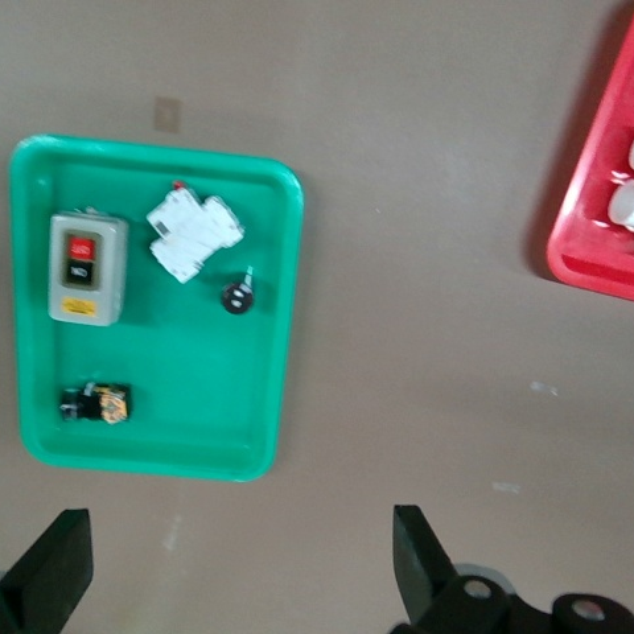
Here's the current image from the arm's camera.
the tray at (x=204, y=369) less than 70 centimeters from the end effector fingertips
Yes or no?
Yes
